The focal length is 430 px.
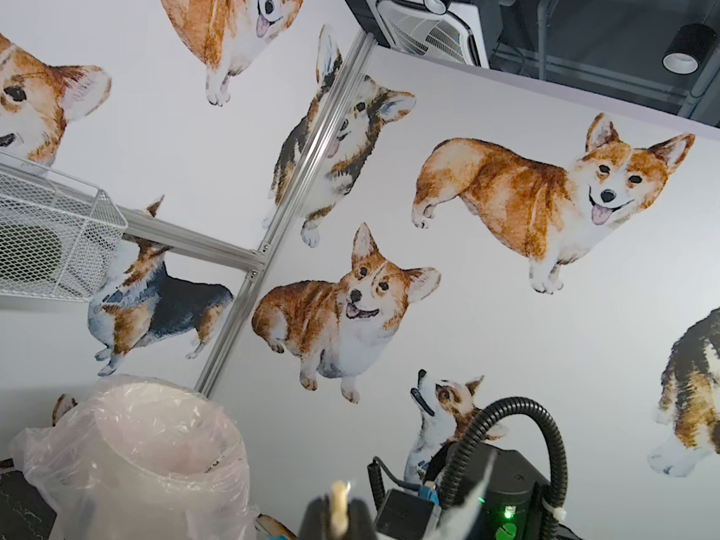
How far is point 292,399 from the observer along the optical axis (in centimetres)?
89.9

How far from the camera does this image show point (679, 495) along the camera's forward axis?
2.022ft

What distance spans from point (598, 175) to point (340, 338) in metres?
0.536

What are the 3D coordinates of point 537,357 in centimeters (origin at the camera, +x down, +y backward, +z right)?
(13.7, -72.1, 29.3)

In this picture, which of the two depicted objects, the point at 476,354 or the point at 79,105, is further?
the point at 476,354

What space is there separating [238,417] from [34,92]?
0.688 m

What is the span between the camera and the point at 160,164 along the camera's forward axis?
67.7 centimetres

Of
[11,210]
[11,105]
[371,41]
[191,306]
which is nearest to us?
[11,210]

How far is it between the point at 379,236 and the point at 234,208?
0.294 m

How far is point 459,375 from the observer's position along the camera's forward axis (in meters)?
0.768

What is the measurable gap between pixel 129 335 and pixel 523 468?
71.6cm

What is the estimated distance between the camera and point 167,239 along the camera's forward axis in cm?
70.2

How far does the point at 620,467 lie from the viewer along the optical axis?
65.0cm

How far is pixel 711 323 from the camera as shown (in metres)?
0.636

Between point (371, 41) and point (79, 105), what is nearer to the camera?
point (79, 105)

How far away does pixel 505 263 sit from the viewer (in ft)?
2.522

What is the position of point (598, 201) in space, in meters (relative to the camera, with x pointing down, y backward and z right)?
(-0.104, -0.725, 0.390)

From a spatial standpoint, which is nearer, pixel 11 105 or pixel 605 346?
pixel 11 105

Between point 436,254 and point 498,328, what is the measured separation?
17.2 cm

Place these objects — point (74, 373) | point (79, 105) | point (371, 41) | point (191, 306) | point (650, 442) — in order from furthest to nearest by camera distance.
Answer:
point (371, 41), point (191, 306), point (74, 373), point (650, 442), point (79, 105)

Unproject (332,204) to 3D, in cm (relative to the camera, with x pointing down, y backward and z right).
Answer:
(-13.3, -93.3, -6.3)

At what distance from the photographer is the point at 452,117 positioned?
85.4 centimetres

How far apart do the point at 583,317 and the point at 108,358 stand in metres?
0.820
